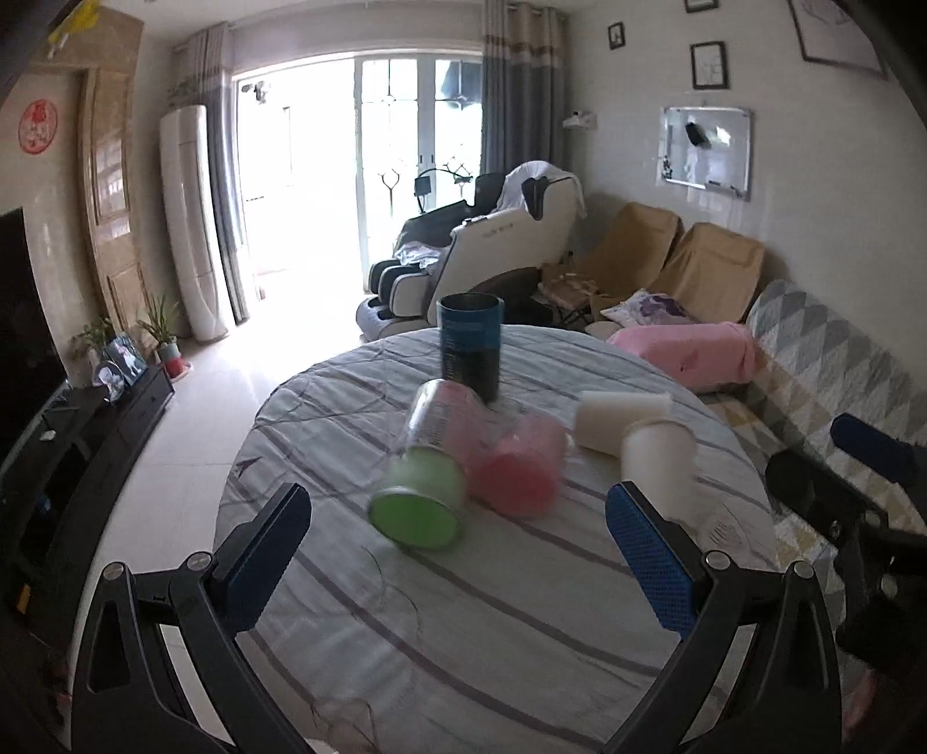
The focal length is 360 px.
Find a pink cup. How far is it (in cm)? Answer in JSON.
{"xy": [519, 477], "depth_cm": 24.6}
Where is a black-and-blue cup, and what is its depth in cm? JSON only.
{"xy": [468, 318], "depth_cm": 32.7}
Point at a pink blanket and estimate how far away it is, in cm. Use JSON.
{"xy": [700, 357], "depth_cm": 88.2}
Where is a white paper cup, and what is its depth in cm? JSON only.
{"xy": [603, 414], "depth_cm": 29.5}
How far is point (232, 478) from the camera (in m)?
0.281
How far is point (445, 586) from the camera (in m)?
0.212
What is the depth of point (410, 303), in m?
1.773
